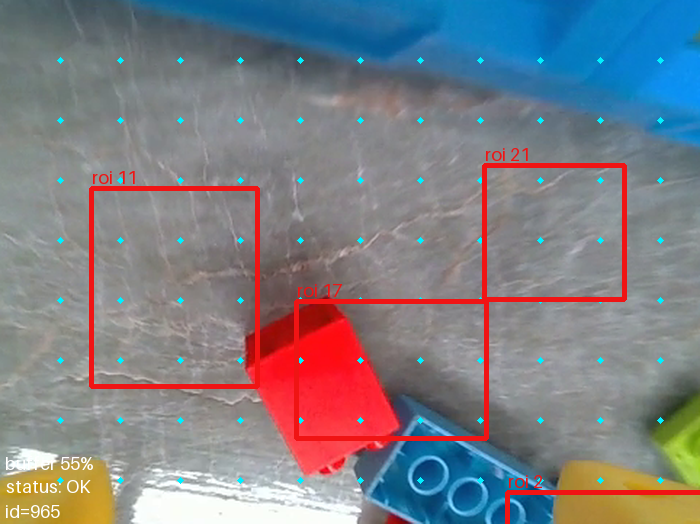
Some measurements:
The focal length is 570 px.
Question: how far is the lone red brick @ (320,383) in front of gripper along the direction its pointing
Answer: approx. 6 cm

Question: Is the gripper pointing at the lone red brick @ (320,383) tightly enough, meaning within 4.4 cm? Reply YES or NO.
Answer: YES

